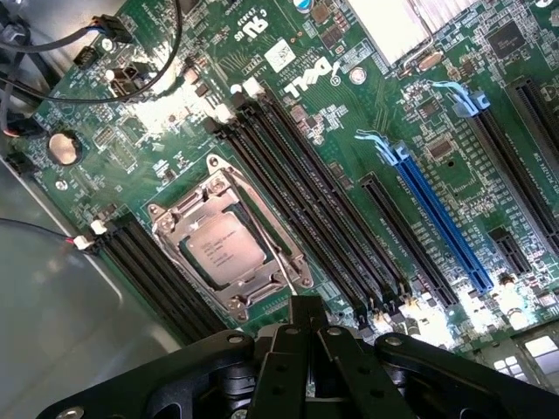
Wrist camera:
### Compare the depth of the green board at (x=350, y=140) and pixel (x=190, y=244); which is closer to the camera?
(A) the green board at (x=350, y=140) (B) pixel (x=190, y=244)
(A)

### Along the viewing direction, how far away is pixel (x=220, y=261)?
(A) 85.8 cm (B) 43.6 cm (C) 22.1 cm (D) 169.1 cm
(C)

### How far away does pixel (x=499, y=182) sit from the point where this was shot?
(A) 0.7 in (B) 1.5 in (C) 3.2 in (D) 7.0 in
(D)

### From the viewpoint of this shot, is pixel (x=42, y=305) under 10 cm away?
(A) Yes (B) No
(B)

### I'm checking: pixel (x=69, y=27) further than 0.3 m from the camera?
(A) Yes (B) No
(B)

